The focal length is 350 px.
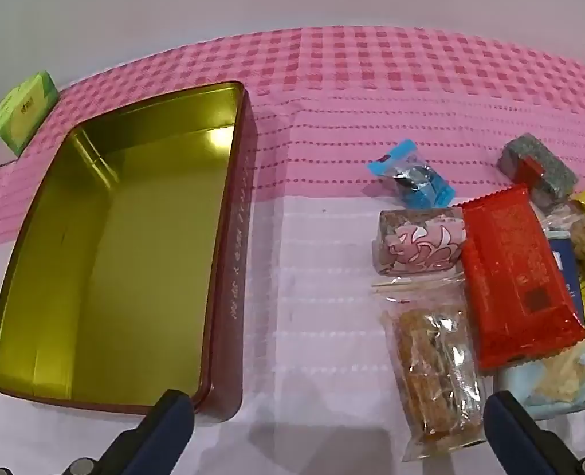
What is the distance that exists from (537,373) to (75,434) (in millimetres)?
284

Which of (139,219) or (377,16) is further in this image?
(377,16)

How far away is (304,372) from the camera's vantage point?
0.591ft

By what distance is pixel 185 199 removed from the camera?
0.26 meters

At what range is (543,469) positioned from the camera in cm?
5.1

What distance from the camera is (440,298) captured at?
7.07 inches

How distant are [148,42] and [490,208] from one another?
482mm

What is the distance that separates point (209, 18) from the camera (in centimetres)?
39.6

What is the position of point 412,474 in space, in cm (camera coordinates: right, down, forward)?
(5.9, 11.9, 14.1)

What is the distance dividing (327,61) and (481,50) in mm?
193

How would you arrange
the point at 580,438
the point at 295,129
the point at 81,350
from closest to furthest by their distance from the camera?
the point at 580,438
the point at 81,350
the point at 295,129

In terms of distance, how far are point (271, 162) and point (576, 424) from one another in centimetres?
27.9

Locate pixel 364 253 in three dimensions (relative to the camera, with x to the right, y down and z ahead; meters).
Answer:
(0.044, 0.010, 0.214)

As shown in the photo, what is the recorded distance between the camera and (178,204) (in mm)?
259

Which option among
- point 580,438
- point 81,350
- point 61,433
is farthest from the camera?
point 81,350

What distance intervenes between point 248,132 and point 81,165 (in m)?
0.17

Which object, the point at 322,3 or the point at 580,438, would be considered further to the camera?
the point at 322,3

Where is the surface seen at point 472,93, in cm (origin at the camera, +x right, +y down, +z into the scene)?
(17.1, -15.0, 29.6)

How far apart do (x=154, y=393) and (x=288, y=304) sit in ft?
0.33

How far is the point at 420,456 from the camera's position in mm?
146

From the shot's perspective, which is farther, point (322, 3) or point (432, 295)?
point (322, 3)

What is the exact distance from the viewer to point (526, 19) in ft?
1.06

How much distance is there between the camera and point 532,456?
57mm
